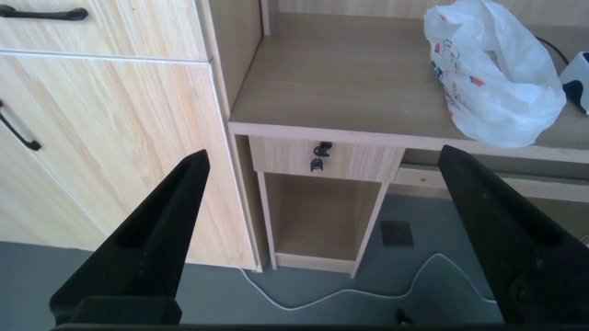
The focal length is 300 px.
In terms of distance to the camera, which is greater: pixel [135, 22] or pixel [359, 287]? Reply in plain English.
That would be pixel [359, 287].

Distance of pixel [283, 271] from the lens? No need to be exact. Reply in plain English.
Maybe 1060 mm.

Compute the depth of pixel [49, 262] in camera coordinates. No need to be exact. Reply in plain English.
1146 mm from the camera.

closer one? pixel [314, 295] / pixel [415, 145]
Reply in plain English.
Looks like pixel [415, 145].

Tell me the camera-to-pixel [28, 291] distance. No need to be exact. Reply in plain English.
1078 mm, roughly.

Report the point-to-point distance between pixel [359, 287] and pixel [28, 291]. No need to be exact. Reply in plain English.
~1182 mm

